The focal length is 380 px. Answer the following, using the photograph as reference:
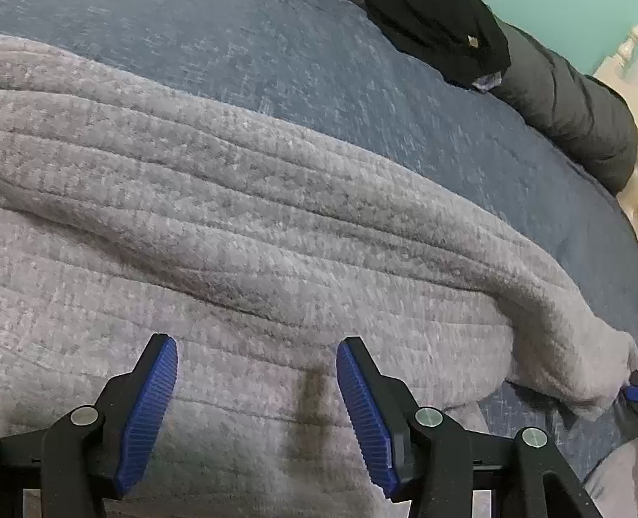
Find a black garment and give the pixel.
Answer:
(431, 2)

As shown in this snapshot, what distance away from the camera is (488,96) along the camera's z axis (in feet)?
2.407

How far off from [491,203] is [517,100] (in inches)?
22.62

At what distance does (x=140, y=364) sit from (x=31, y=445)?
0.121 feet

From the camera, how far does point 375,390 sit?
90mm

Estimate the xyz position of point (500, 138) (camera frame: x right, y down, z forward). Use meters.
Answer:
(0.327, -0.201, 0.582)

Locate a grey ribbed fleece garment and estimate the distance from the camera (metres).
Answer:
(144, 216), 0.126 metres

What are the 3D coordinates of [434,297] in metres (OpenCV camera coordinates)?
(0.059, 0.020, 0.186)

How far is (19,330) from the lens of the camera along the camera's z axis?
0.094 meters

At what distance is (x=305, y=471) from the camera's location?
0.125 m

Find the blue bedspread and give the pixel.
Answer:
[130,2]

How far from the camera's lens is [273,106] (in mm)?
275

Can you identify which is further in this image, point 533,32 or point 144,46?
point 533,32

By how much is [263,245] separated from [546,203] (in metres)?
0.554

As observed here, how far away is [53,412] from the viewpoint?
0.083 meters

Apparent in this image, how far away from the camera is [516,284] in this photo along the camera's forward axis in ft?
0.632

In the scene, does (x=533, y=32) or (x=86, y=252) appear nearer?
(x=86, y=252)

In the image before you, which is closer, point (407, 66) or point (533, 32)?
point (407, 66)

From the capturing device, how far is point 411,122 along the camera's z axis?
39.8cm

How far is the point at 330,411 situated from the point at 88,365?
0.092m
